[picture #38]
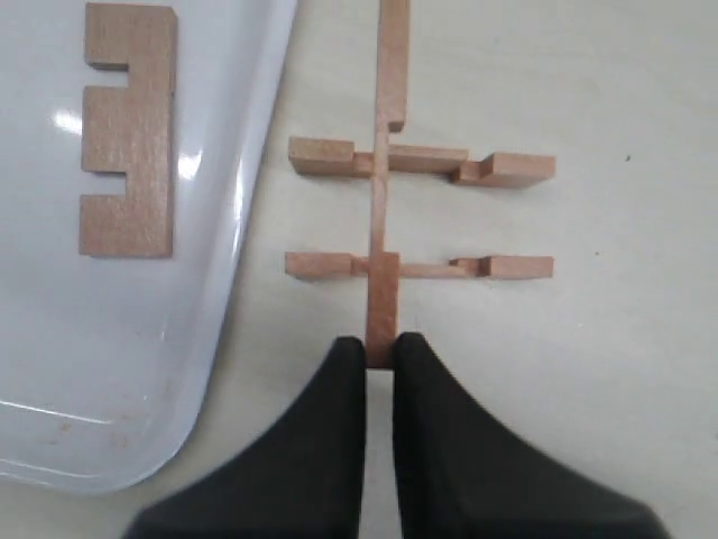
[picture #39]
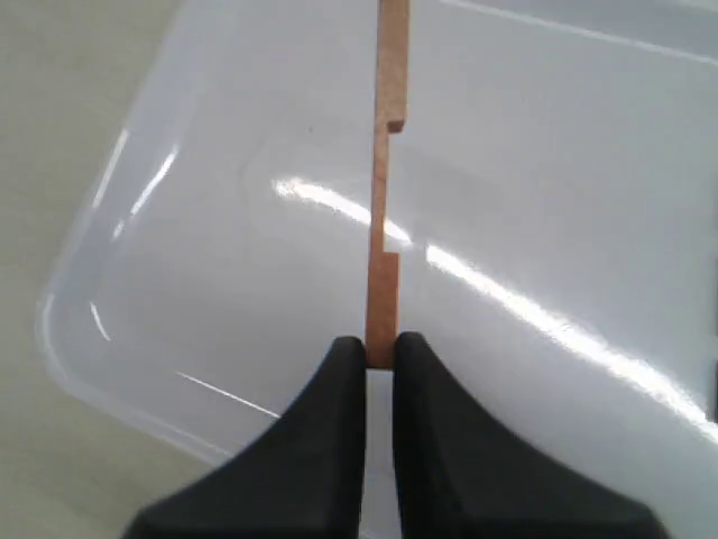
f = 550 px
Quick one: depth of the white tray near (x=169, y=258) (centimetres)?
19.6 centimeters
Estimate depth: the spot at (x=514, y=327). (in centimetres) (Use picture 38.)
17.8 centimeters
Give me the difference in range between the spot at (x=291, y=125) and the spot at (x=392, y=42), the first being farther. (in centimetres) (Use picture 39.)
8.2 centimeters
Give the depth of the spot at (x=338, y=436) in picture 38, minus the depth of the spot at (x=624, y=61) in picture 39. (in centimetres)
-10.9 centimeters
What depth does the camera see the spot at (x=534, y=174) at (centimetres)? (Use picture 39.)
18.2 centimeters
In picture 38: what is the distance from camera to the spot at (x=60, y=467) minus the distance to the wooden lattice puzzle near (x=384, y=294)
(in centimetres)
4.4 centimeters
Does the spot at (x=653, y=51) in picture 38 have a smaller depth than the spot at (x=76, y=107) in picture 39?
yep
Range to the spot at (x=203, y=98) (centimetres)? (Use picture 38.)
17.3 centimeters
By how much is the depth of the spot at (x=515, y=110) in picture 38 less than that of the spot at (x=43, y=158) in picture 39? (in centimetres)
3.3 centimeters
